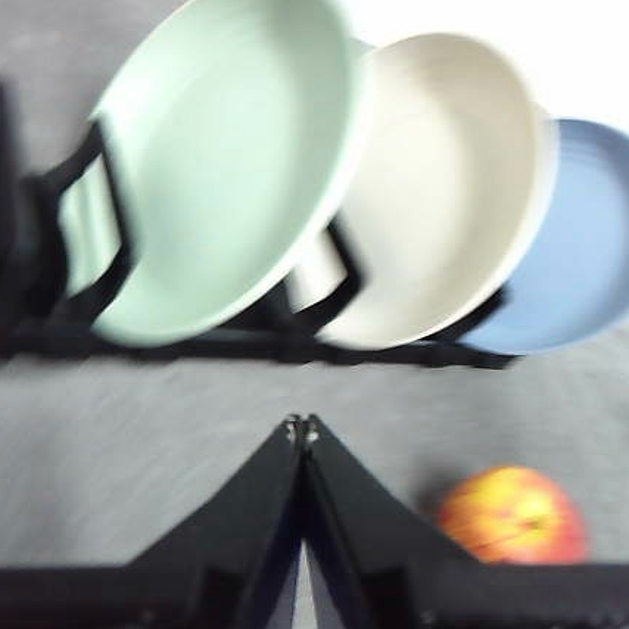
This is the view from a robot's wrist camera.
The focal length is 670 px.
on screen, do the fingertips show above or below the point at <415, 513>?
Above
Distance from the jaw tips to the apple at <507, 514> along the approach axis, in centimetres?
17.5 centimetres
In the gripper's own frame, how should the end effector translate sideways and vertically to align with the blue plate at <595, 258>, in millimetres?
Right by 215 millimetres, then down by 70 millimetres
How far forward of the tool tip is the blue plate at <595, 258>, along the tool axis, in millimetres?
357 millimetres
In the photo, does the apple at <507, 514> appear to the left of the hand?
No
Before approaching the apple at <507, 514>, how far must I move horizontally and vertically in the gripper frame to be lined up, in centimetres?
Right by 10.8 centimetres, then down by 15.5 centimetres
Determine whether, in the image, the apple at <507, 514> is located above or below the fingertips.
Below
